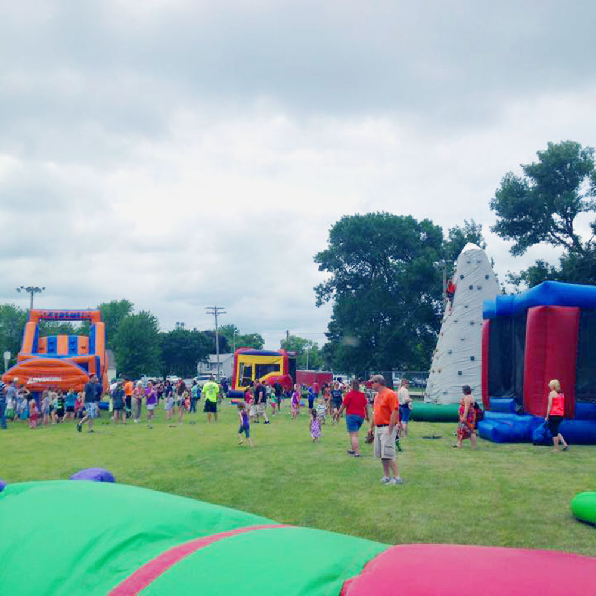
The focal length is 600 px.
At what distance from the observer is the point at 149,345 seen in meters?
55.8

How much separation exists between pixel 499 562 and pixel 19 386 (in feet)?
69.7

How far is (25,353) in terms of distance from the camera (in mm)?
21938

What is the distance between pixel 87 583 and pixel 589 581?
1678mm

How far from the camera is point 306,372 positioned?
155 ft

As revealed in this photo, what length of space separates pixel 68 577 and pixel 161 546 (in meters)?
0.35

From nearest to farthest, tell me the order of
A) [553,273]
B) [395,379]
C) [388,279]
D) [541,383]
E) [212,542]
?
[212,542] < [541,383] < [553,273] < [395,379] < [388,279]

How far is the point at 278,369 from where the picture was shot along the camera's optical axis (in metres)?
31.2

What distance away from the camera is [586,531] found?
225 inches

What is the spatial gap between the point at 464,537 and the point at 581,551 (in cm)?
97

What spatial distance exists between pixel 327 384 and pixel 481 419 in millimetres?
9231

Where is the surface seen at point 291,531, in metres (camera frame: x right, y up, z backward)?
(-0.03, -0.93, -2.41)

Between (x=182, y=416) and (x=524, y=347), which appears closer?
(x=524, y=347)

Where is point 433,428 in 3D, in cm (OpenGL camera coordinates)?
(364, -352, -1625)

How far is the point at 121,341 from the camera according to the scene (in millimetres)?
55500

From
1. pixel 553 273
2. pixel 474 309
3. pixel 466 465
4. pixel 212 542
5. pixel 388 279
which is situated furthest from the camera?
pixel 388 279

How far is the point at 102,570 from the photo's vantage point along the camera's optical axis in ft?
7.36

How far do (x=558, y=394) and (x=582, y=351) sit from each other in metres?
2.11

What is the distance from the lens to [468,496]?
7.23 meters

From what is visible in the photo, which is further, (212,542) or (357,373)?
(357,373)

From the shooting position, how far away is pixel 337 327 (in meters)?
43.4

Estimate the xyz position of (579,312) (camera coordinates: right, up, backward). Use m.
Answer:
(5.58, -0.29, -12.02)

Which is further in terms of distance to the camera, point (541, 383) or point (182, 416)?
point (182, 416)
